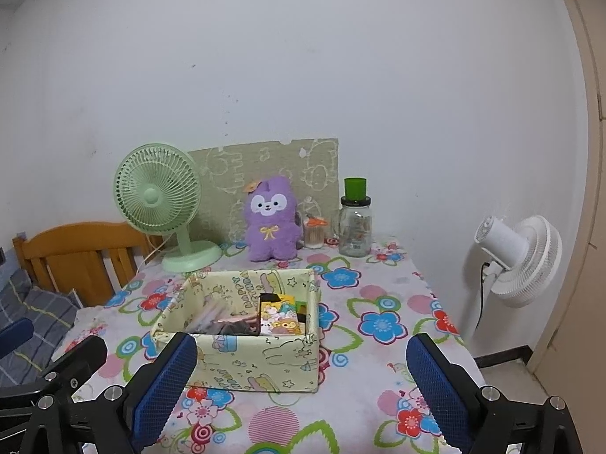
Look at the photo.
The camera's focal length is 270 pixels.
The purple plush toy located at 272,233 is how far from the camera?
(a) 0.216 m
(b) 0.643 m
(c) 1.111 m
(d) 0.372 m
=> (b)
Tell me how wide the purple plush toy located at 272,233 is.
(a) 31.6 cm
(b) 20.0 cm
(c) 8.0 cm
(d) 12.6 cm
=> (d)
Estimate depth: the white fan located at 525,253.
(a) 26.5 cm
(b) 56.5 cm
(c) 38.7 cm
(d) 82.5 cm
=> (b)
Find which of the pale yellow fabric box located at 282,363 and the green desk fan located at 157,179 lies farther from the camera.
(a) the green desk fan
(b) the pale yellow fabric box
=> (a)
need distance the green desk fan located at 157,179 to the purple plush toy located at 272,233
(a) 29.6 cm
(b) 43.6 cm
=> (a)
